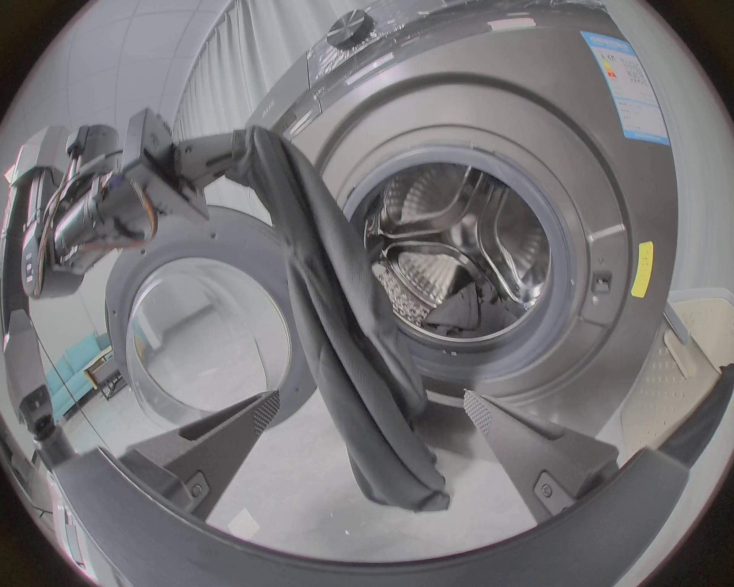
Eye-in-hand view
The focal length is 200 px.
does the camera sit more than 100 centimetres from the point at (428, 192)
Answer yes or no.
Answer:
no
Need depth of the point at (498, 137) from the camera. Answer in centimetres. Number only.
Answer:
13.6
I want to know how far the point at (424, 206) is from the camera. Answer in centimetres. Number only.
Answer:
48.9
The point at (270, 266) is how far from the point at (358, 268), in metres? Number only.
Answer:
0.227
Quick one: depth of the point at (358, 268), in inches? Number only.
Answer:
5.0
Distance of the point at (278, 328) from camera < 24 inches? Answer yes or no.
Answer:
yes
